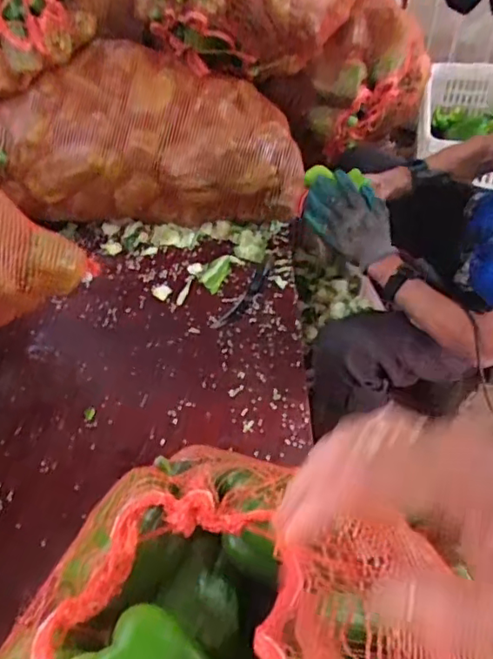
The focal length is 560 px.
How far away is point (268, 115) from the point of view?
3.930ft

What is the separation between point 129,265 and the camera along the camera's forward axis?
47.55 inches

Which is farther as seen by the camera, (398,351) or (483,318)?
(398,351)

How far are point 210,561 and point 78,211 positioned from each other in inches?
34.54

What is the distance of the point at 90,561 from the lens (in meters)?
0.41

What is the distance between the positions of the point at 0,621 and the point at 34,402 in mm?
363

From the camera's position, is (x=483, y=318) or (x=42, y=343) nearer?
(x=483, y=318)

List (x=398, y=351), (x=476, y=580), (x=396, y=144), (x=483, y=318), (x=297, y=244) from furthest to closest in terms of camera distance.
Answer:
(x=396, y=144) > (x=297, y=244) > (x=398, y=351) > (x=483, y=318) > (x=476, y=580)

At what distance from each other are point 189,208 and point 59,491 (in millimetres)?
609

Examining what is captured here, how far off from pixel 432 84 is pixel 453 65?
3.59 inches

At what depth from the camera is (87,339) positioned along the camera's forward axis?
1086mm

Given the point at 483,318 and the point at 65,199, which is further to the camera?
the point at 65,199

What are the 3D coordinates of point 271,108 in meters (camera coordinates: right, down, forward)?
(0.055, -0.481, 1.213)

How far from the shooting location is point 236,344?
41.91 inches

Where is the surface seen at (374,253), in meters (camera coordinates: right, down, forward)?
(0.224, -0.133, 0.980)

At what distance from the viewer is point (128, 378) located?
1.01m

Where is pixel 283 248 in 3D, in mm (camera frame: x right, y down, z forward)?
(81, -175, 1210)

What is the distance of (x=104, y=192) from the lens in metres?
1.10

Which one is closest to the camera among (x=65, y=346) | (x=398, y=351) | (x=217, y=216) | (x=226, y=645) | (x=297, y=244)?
(x=226, y=645)

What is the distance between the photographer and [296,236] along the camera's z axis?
1.48m

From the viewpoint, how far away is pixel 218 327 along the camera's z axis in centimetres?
109.9

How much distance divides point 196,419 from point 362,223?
1.441 ft

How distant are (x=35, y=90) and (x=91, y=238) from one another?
0.32 meters
